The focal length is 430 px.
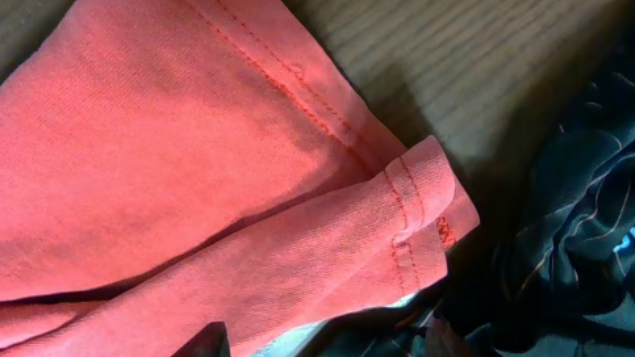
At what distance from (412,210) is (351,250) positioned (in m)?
0.023

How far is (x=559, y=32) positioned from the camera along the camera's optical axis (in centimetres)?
15.0

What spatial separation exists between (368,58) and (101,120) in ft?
0.296

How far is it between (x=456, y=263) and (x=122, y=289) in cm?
13.5

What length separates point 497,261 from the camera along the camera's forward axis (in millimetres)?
164

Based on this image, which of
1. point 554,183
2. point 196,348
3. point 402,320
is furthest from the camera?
point 402,320

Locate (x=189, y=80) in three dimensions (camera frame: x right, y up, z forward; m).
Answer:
(-0.040, 0.030, 0.135)

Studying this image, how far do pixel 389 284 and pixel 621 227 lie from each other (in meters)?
0.079

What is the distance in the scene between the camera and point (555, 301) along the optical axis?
0.144 m

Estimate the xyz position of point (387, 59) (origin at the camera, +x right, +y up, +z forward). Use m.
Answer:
(0.024, 0.041, 0.150)

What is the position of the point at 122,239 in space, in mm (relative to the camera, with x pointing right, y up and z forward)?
(-70, -22, 153)

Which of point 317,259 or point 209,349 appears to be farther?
point 317,259

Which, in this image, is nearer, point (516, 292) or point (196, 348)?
point (196, 348)

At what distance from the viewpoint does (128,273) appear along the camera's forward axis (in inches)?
6.20

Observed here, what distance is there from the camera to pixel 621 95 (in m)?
0.139

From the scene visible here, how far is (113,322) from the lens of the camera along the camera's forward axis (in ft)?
0.511

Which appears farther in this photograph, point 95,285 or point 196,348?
point 95,285

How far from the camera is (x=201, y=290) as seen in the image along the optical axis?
15.3 centimetres

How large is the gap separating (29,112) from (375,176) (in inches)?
4.34

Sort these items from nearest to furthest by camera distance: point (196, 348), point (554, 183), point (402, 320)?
point (196, 348), point (554, 183), point (402, 320)

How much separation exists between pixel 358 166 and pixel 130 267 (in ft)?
0.299

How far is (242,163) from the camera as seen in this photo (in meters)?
0.146

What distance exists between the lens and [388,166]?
13.8 centimetres
